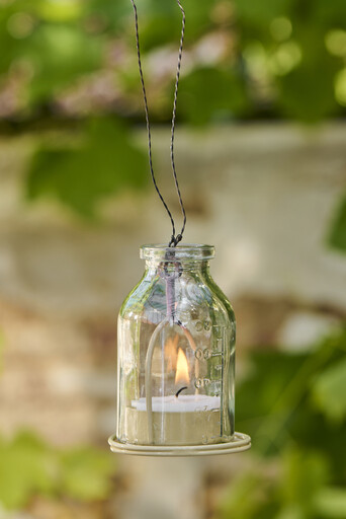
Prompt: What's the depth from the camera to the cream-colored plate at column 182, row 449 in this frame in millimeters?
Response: 478

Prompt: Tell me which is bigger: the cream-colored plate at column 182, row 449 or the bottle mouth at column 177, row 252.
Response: cream-colored plate

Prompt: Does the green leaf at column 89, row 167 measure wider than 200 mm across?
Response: no

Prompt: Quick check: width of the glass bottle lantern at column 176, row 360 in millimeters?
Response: 47

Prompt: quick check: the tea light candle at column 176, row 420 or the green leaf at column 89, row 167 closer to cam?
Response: tea light candle

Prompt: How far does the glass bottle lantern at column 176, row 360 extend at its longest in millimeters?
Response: 85

